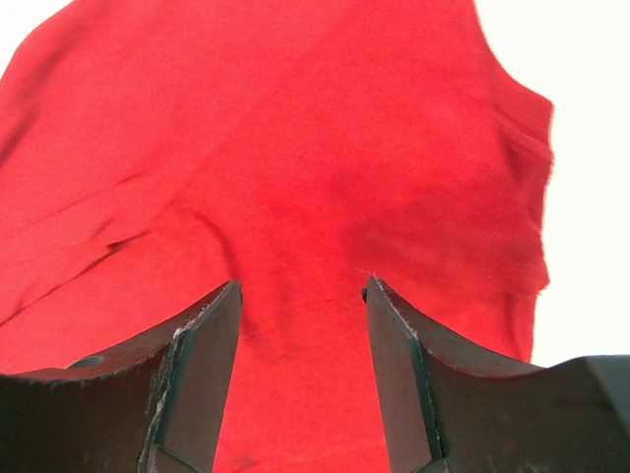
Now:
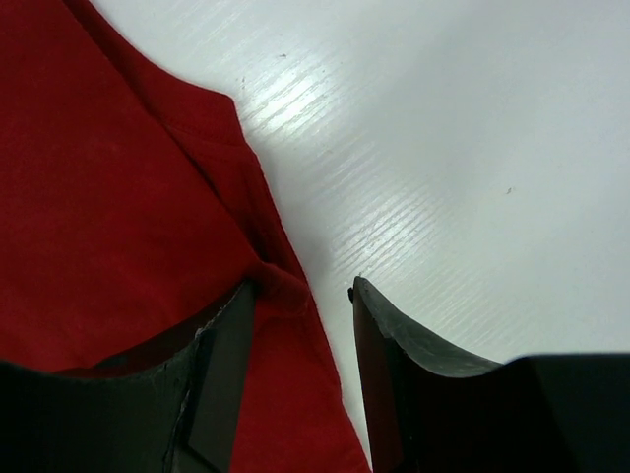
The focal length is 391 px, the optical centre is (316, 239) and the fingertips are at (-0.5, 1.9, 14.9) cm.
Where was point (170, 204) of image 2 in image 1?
[474, 172]
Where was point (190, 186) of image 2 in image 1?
[494, 163]
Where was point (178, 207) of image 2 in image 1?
[478, 176]
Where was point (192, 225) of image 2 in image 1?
[482, 193]
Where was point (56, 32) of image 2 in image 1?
[451, 24]
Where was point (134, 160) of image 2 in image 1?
[462, 131]
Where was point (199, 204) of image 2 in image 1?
[494, 179]
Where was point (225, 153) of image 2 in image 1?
[535, 147]
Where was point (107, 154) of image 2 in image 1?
[446, 121]
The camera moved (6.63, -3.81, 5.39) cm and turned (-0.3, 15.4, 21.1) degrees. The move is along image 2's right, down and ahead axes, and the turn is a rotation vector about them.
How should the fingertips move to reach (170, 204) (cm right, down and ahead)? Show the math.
Same point in image 1: (474, 172)
Lens distortion: small
With the camera's turn undone = (474, 172) rotated by (0.3, -15.4, -21.1) degrees = (331, 143)
Disparity in x = 331 - 170 = 161 px
Pixels from centre = 331 - 316 = 15 px
Depth = (focal length · move right - pixels from centre · move ahead) / disparity = (391 · 6.63 - 15 · 5.39) / 161 = (2592.33 - 80.85) / 161 = 2511.48 / 161 = 15.6 cm
Right of the camera = (x - centre x) · depth / focal length = (170 - 316) · 15.6 / 391 = -5.8 cm
Down from the camera = (y - centre y) · depth / focal length = (204 - 239) · 15.6 / 391 = -1.4 cm
Offset = (right, down, depth) - fingertips = (-5.8, -1.4, 15.6) - (-0.5, 1.9, 14.9) = (-5.3, -3.3, 0.7) cm
If I closed now, would that point be between the fingertips? no
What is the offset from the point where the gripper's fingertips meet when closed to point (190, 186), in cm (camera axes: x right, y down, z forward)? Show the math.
Same point in image 1: (494, 163)
Lens distortion: small
With the camera's turn undone = (494, 163) rotated by (0.3, -15.4, -21.1) degrees = (345, 130)
Disparity in x = 345 - 190 = 155 px
Pixels from centre = 345 - 316 = 29 px
Depth = (focal length · move right - pixels from centre · move ahead) / disparity = (391 · 6.63 - 29 · 5.39) / 155 = (2592.33 - 156.31) / 155 = 2436.02 / 155 = 15.7 cm
Right of the camera = (x - centre x) · depth / focal length = (190 - 316) · 15.7 / 391 = -5.1 cm
Down from the camera = (y - centre y) · depth / focal length = (186 - 239) · 15.7 / 391 = -2.1 cm
Offset = (right, down, depth) - fingertips = (-5.1, -2.1, 15.7) - (-0.5, 1.9, 14.9) = (-4.6, -4.0, 0.8) cm
If I closed now, would that point be between the fingertips? no
